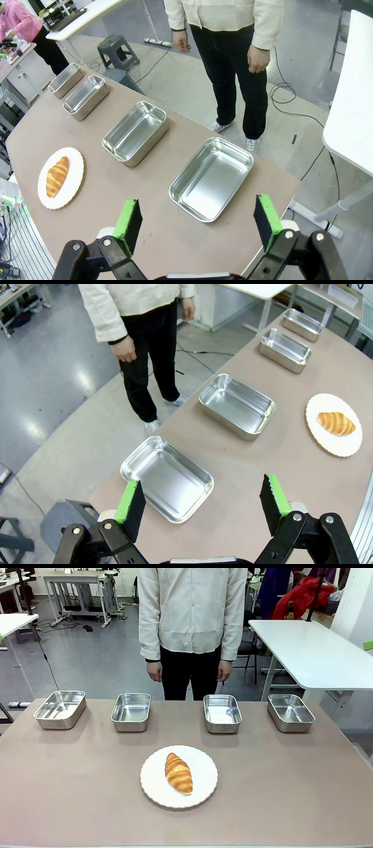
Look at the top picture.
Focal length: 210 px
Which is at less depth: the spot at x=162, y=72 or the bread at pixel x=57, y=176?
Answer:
The bread at pixel x=57, y=176 is closer to the camera.
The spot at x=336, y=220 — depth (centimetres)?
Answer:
I'd say 106.5 centimetres.
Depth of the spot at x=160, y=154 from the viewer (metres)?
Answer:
The camera is 0.575 metres from the spot at x=160, y=154.
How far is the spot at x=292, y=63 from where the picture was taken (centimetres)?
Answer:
Looks like 187.9 centimetres.
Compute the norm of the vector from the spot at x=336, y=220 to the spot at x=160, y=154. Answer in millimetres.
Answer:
Estimated: 1255 millimetres.
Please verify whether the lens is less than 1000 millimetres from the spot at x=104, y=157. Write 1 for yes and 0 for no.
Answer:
1
